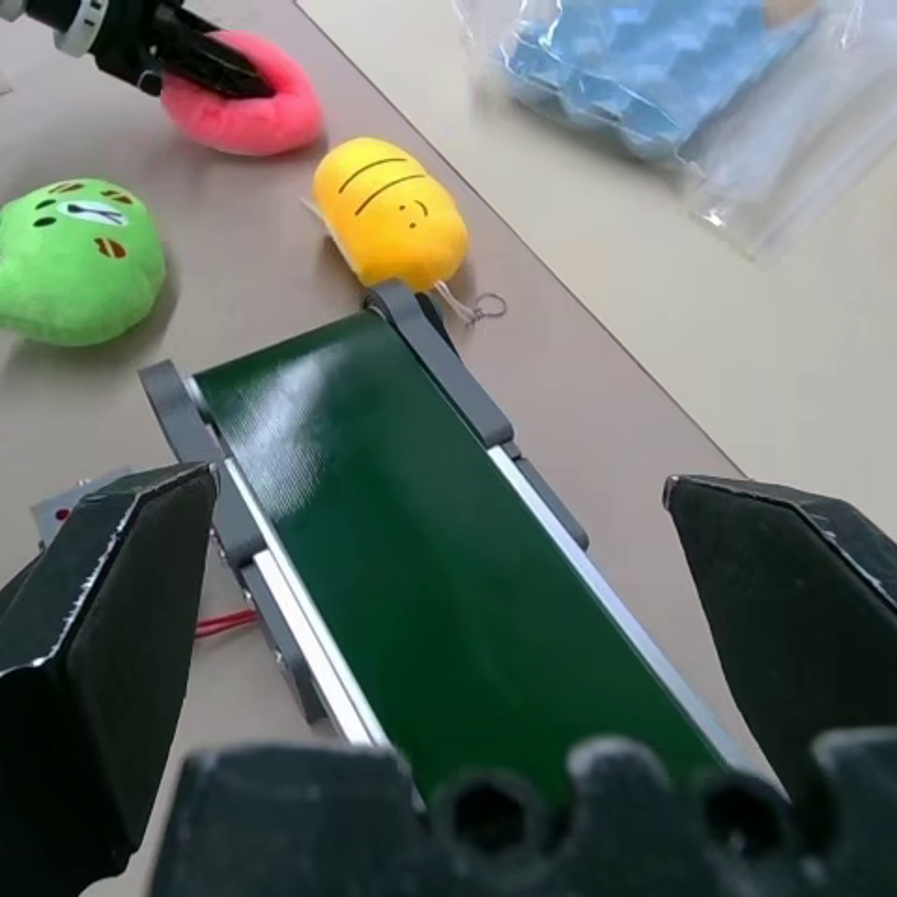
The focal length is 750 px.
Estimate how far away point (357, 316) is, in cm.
29.6
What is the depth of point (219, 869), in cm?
4.3
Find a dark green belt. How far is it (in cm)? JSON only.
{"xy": [484, 654], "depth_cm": 21.1}
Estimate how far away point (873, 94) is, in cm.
49.8
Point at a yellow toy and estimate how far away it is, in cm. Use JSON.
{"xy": [393, 219], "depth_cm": 35.7}
